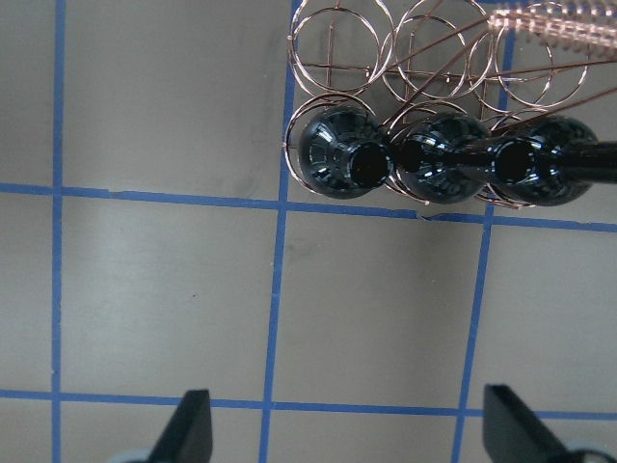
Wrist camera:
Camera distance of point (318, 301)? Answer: Roughly 518 mm from the viewpoint.
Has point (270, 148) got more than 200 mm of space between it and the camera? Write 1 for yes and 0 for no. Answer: 1
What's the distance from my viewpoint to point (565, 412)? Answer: It's 556 mm away.
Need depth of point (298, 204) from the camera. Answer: Its depth is about 502 mm.
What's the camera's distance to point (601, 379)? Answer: 552 mm, roughly.
